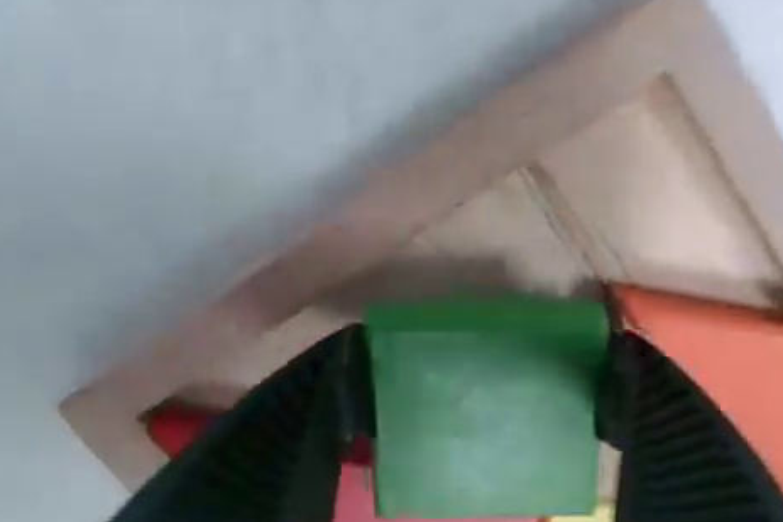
Operator: What should the robot do to move the green square near (482, 426) to where the tray near (389, 212) is? Give the distances along the camera's left/right, up/down and forward/back.
Robot: Left: 1.4 centimetres, up: 3.3 centimetres and back: 0.1 centimetres
Operator: I need to know whether the green square is too wide for fingers that open to 2 centimetres. Is it? (Y/N)
Robot: Y
